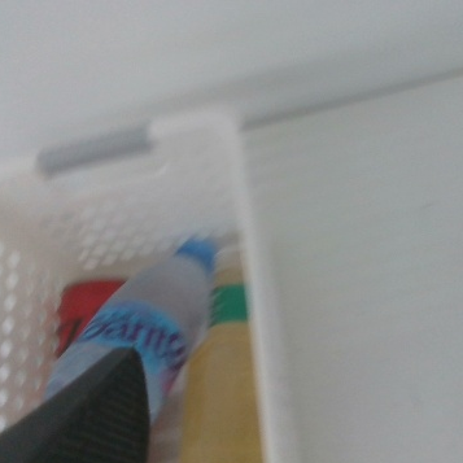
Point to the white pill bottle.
No white pill bottle in this image
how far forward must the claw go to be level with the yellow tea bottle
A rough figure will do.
0.20 m
